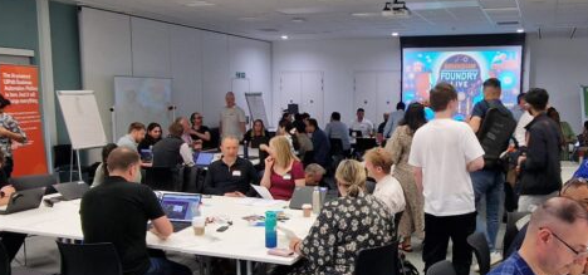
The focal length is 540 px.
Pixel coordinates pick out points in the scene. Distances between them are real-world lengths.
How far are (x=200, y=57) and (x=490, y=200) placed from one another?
8696 mm

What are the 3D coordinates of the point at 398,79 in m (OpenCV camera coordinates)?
(2.86, -1.54, 14.16)

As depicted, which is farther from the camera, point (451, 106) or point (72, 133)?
point (72, 133)

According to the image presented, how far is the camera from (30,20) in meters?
8.82

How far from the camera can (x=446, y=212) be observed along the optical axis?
3.65m

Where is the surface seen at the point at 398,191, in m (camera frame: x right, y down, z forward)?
(0.83, 0.42, 4.09)

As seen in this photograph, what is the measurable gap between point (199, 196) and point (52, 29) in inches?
240

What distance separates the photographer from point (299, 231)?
382 cm

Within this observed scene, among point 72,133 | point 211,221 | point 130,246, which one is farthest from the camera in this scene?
point 72,133

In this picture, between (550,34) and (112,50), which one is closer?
(112,50)

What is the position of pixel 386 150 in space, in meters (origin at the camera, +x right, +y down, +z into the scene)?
(0.82, 0.11, 4.58)

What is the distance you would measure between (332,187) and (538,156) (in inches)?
158

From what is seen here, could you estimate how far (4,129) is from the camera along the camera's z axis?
7.34 m

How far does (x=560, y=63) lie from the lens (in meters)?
12.5

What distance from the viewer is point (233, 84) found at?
1369 centimetres

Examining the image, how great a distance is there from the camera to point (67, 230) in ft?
13.6

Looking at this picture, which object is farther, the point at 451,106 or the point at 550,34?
the point at 550,34

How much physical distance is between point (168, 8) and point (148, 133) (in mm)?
2217

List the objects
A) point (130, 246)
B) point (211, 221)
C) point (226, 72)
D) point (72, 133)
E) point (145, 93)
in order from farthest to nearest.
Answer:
point (226, 72), point (145, 93), point (72, 133), point (211, 221), point (130, 246)

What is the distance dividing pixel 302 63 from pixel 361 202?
40.6 feet

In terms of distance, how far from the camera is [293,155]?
5.28 metres

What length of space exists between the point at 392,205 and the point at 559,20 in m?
7.77

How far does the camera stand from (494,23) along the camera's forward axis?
10.6 m
